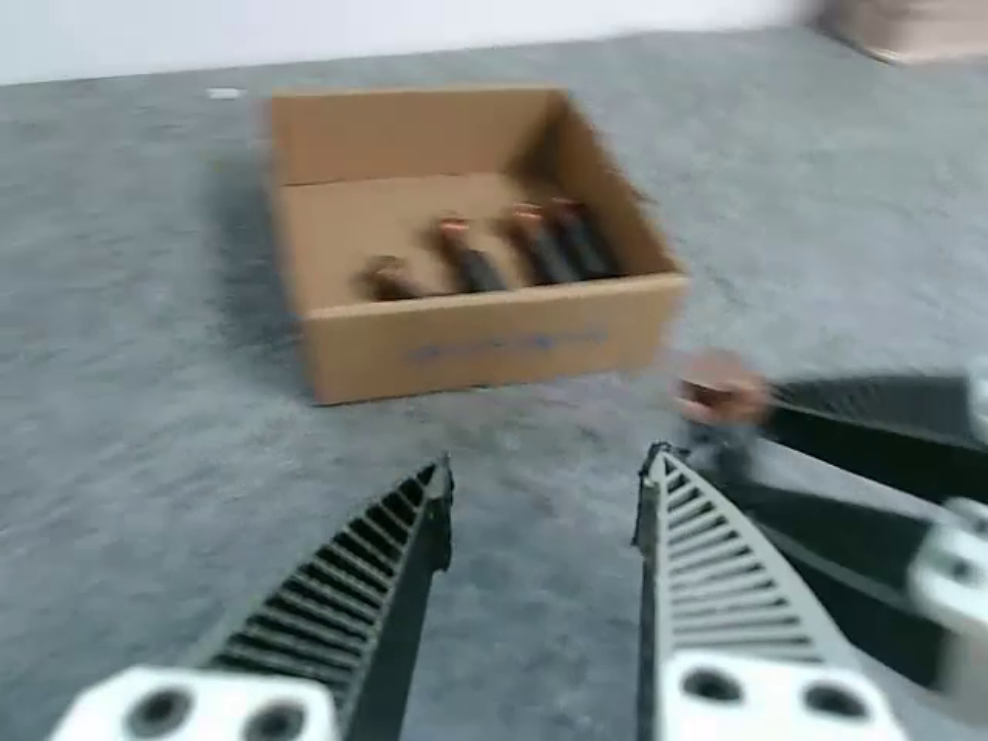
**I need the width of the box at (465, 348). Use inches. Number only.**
6.2

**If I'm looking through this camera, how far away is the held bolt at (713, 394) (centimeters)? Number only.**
15.7

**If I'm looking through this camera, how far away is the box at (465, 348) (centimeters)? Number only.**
27.3

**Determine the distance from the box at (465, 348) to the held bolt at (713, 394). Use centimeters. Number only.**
13.1

